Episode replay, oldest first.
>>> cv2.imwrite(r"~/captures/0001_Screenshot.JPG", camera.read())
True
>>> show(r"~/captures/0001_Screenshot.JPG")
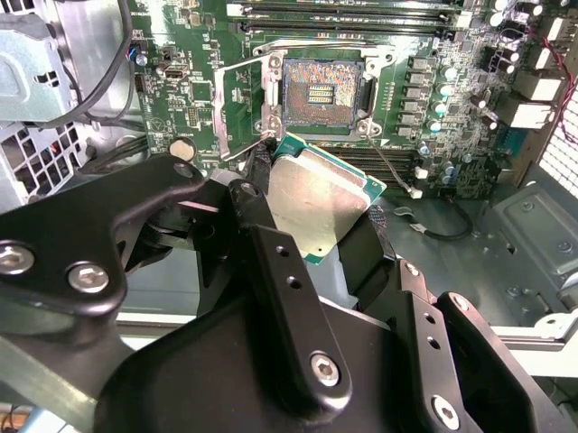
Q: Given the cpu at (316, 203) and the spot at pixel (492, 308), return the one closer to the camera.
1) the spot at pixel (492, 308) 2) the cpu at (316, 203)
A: 2
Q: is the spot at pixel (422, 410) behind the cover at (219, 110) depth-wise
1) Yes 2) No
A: 2
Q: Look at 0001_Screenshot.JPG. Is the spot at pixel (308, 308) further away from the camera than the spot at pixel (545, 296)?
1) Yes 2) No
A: 2
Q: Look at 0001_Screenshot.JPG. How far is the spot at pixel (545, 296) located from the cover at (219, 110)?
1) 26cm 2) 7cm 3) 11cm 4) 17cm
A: 1
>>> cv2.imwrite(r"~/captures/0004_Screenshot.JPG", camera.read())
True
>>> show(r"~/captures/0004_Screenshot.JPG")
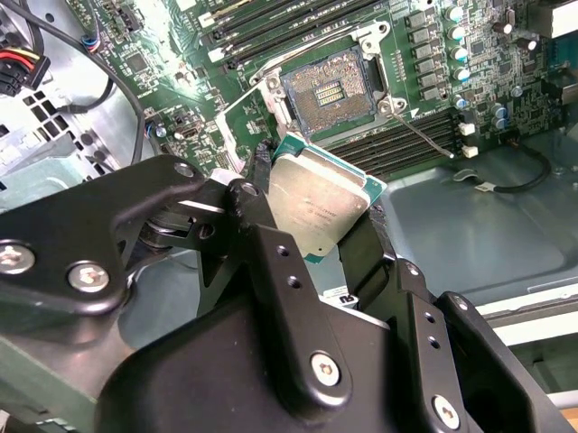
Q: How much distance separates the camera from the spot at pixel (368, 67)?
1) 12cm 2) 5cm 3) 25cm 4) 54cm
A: 3
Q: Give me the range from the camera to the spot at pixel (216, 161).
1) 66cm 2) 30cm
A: 2
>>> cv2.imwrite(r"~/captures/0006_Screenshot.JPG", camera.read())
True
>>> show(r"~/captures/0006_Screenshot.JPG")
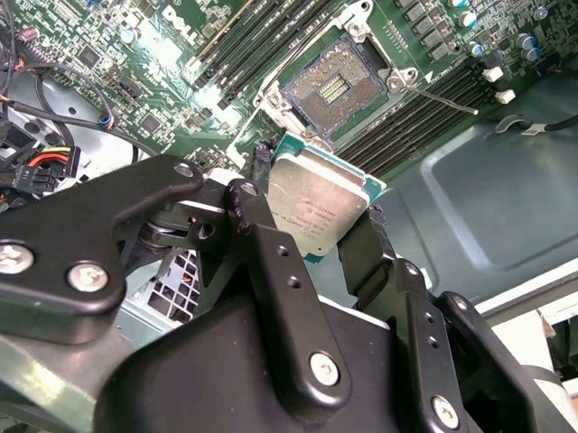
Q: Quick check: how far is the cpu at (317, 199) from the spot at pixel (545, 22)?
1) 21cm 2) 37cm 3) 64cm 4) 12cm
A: 1
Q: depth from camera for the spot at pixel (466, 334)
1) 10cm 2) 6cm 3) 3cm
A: 1
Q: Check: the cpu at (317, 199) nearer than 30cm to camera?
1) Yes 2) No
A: 1
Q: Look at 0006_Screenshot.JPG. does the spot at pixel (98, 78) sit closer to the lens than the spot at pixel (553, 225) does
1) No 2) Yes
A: 1
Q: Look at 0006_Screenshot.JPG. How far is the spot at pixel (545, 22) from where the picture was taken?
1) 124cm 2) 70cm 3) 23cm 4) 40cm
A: 3
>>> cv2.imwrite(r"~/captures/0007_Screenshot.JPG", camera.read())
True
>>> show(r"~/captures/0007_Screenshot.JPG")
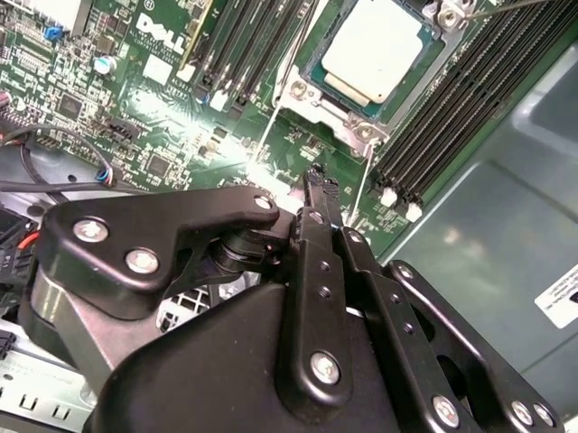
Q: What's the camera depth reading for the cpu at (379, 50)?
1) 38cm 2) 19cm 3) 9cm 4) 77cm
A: 2
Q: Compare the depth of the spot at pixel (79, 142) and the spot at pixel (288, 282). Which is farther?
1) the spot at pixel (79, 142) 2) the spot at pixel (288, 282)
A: 1
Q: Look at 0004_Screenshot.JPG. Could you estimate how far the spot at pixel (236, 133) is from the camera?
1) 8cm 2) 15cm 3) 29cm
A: 3
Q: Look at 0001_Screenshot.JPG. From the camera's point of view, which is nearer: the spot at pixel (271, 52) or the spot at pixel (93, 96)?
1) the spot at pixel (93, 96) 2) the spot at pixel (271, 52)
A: 1
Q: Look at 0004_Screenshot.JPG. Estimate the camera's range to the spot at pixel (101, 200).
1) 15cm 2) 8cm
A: 2
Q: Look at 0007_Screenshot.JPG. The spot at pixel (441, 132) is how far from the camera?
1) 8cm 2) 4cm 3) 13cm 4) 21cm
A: 4
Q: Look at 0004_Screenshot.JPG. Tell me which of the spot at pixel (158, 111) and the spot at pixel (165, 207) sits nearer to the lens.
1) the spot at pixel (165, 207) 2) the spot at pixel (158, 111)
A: 1
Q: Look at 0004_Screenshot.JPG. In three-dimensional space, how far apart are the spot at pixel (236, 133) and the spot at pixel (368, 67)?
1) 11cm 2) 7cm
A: 1
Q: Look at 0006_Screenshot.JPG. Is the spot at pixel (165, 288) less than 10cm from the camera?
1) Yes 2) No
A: 2
